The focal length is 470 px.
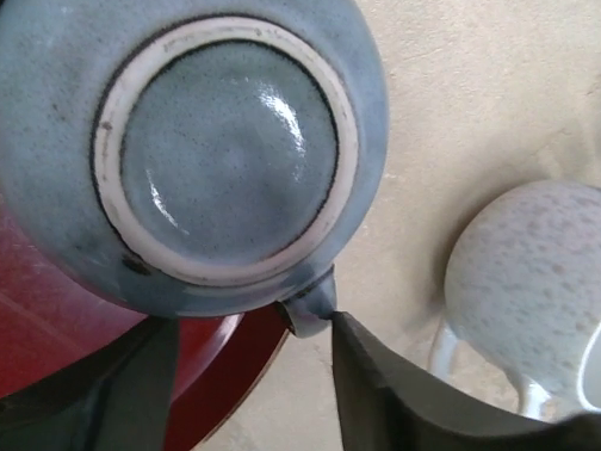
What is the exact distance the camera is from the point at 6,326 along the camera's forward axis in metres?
0.17

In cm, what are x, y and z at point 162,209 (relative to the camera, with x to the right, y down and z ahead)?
(-2.7, -0.3, 8.9)

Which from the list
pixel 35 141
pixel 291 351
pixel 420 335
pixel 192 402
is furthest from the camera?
pixel 420 335

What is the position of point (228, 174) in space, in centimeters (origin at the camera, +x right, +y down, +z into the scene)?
(-1.4, -1.0, 9.2)

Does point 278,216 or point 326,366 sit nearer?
point 278,216

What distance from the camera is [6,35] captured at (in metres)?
0.08

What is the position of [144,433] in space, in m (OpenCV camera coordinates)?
(-0.038, 0.050, 0.108)

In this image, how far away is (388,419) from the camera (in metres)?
0.08

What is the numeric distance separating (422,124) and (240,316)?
0.12 metres

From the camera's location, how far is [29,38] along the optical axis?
0.08 m

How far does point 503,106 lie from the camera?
8.97 inches

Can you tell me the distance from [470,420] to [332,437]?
222 mm

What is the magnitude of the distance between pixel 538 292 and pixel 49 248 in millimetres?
174

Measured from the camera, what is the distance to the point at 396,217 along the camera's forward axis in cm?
22.8

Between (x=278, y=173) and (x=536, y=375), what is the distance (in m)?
0.16

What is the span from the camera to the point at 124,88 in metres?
0.08

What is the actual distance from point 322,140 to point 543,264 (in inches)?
5.27

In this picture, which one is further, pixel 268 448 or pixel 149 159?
pixel 268 448

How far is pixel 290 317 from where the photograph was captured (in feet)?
0.45

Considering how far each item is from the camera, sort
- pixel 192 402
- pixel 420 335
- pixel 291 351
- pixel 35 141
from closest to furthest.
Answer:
pixel 35 141 → pixel 192 402 → pixel 291 351 → pixel 420 335

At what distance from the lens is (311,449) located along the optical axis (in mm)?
267

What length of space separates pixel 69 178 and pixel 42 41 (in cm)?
2.4
